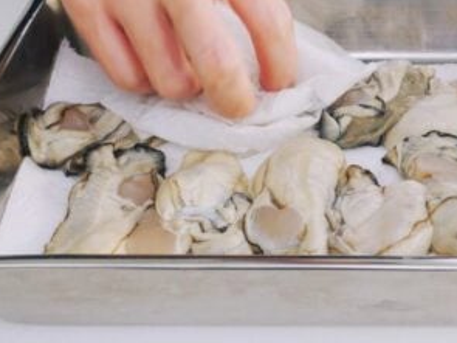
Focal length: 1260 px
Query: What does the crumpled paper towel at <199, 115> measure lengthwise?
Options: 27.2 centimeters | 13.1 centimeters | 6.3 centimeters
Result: 13.1 centimeters
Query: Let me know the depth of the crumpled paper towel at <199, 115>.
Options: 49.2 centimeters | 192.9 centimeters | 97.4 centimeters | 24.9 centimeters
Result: 49.2 centimeters
